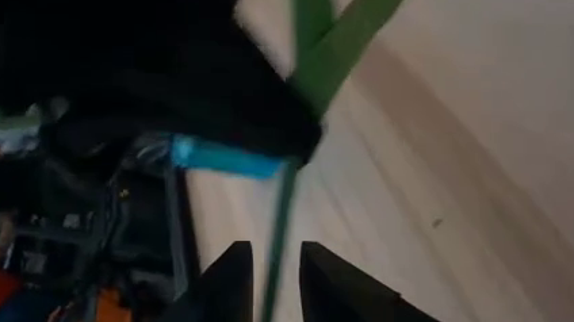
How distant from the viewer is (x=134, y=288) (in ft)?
8.288

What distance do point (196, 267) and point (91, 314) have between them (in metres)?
2.289

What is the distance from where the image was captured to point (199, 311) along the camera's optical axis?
0.065 m

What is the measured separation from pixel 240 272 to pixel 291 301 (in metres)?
0.233

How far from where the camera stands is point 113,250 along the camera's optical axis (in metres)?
2.203

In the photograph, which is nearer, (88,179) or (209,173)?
(88,179)

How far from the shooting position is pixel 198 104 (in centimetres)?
11.1

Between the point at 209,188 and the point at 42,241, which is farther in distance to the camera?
the point at 42,241

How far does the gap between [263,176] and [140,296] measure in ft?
8.028

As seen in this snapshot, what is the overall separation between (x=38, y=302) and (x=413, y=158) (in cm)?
337.9

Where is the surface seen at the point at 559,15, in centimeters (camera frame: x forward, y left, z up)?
(20.4, -11.7, 6.3)

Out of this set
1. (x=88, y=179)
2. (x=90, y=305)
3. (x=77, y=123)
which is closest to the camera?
(x=77, y=123)

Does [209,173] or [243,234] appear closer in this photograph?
[243,234]

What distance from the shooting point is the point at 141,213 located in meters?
2.181

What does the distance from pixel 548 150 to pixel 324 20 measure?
12.6 centimetres

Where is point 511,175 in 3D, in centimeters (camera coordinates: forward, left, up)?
(20.1, -9.7, -0.7)

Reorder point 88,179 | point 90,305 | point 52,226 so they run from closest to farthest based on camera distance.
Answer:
point 88,179 → point 90,305 → point 52,226

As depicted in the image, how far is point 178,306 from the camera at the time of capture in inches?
2.63

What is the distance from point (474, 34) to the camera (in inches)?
9.42

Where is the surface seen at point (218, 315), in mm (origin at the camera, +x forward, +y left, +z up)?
(64, 10, -23)

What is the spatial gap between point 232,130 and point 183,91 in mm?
16

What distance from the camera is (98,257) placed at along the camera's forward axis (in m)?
2.280

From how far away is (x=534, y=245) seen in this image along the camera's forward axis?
0.184m
